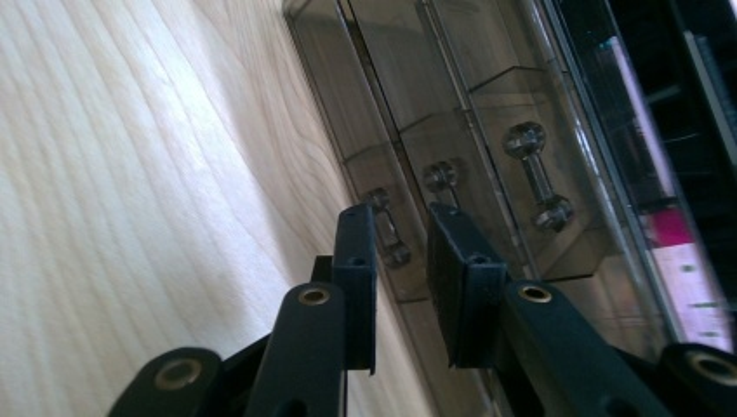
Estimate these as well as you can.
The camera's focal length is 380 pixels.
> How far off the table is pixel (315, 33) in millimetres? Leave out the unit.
16
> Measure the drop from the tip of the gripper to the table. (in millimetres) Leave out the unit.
58
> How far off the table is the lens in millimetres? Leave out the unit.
133
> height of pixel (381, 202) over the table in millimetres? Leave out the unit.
22
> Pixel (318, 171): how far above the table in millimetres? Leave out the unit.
0
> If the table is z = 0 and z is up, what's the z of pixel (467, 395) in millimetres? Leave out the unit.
25
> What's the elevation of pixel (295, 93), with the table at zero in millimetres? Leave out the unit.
0
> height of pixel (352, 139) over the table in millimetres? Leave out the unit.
15
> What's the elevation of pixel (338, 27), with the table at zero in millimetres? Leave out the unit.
29
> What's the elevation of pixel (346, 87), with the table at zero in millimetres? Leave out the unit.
22
